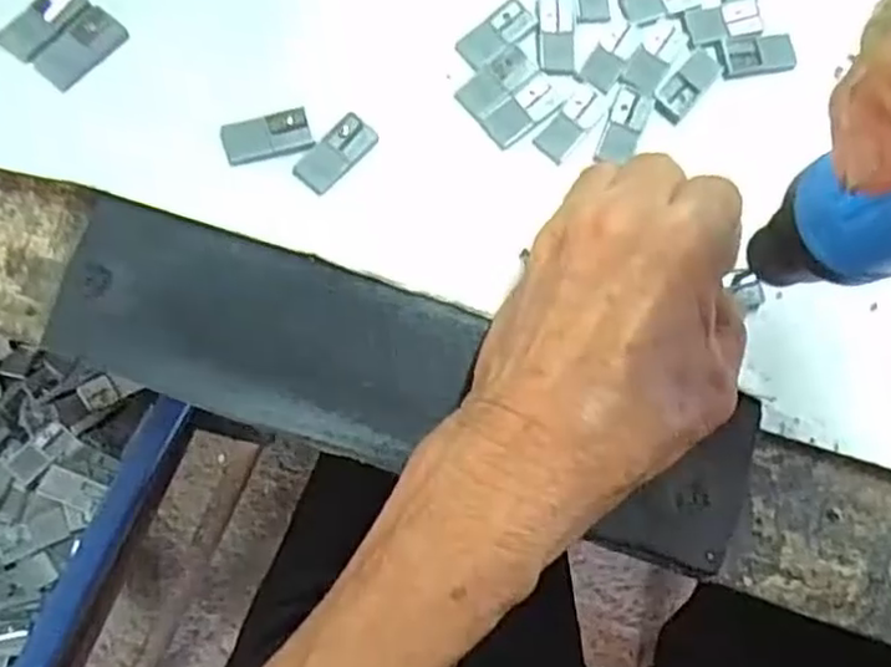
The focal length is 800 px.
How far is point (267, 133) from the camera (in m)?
0.255
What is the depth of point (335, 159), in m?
0.256
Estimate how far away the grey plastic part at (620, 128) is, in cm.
27.2
